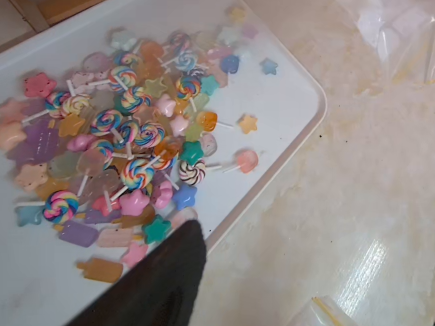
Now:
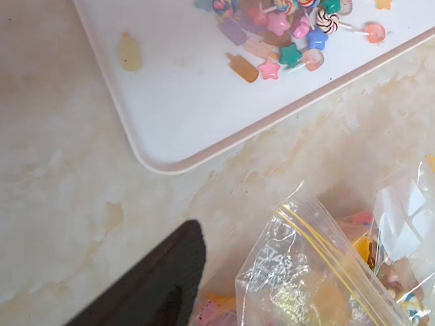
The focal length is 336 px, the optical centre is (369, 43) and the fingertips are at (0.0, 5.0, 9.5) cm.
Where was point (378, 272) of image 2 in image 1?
out of view
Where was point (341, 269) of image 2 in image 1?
out of view
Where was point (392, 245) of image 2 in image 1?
out of view
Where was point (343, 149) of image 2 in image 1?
[239, 296]
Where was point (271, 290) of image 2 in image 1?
out of view
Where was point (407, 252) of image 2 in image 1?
out of view
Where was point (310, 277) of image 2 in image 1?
out of view
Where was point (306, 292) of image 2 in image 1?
out of view
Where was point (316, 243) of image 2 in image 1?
out of view
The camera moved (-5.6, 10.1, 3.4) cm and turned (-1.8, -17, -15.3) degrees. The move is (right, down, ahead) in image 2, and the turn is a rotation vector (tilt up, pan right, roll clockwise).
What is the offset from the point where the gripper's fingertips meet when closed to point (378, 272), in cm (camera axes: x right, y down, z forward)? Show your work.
In image 1: out of view, so can't triangulate
Depth by eye ≈ 26.4 cm
Right of the camera ≈ 0.7 cm
Down from the camera ≈ 16.9 cm
From the fingertips = (right, down, depth) - fingertips = (0.7, 16.9, 26.4) - (0.0, 5.0, 9.5) = (0.7, 11.9, 16.9) cm
Is that point where the fingertips would close? no
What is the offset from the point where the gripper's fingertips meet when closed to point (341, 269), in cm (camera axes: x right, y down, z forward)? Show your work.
In image 1: out of view, so can't triangulate
Depth by eye ≈ 22.3 cm
Right of the camera ≈ -1.8 cm
Down from the camera ≈ 14.0 cm
From the fingertips = (right, down, depth) - fingertips = (-1.8, 14.0, 22.3) - (0.0, 5.0, 9.5) = (-1.8, 9.0, 12.8) cm
Is that point where the fingertips would close? no
